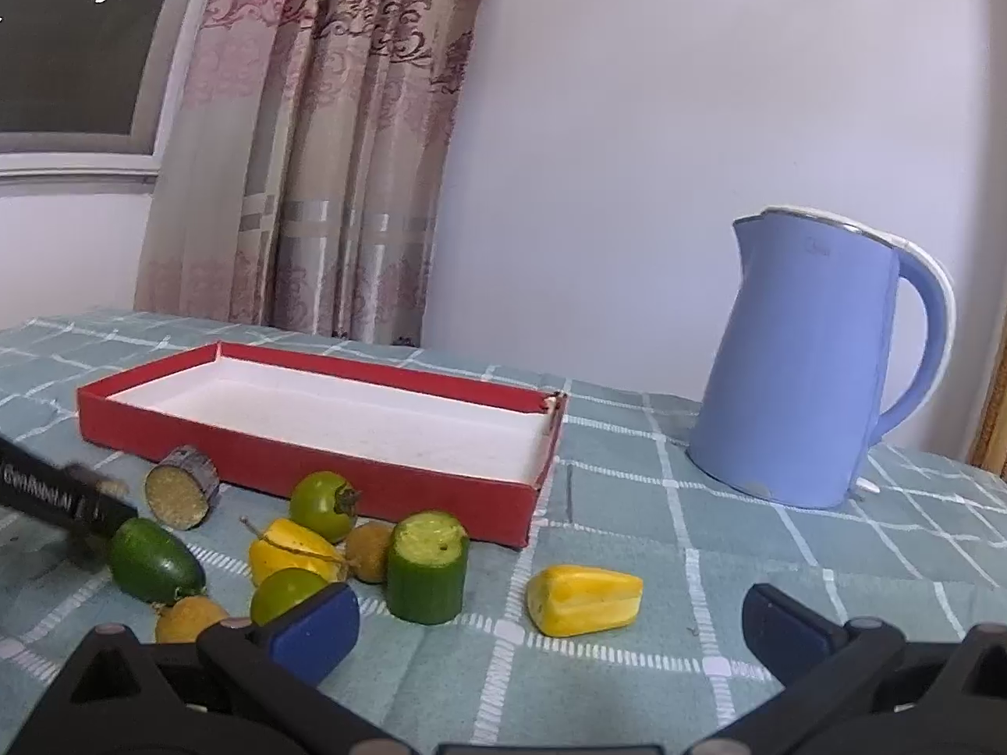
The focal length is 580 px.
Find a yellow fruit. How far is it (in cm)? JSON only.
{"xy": [566, 598], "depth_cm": 23.1}
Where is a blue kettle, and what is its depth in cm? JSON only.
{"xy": [792, 419], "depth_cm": 42.0}
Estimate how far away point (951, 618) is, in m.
0.288
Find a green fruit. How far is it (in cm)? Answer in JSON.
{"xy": [154, 566], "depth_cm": 18.2}
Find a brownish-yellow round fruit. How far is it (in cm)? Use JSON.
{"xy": [366, 545], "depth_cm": 24.0}
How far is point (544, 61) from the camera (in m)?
1.156
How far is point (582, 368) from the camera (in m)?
1.317
